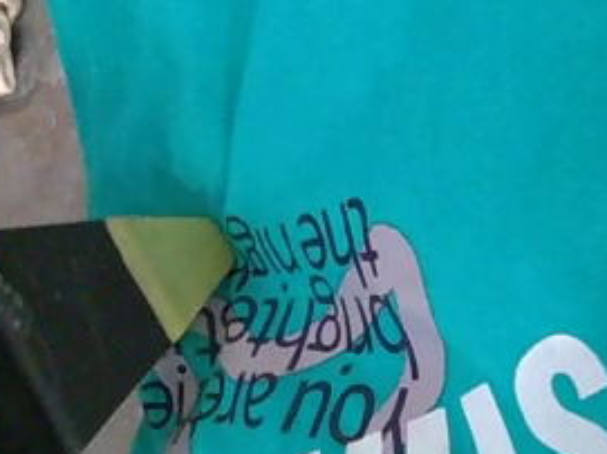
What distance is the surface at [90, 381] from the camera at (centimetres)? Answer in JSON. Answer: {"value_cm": 21.7}
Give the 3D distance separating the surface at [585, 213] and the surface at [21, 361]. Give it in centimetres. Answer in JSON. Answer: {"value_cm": 13.8}
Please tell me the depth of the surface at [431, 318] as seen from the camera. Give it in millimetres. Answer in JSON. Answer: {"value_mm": 171}
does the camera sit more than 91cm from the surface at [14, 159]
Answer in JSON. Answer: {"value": false}
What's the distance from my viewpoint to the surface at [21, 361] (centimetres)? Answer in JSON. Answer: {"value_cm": 21.3}
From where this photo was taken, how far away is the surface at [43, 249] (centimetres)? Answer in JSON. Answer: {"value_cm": 21.9}
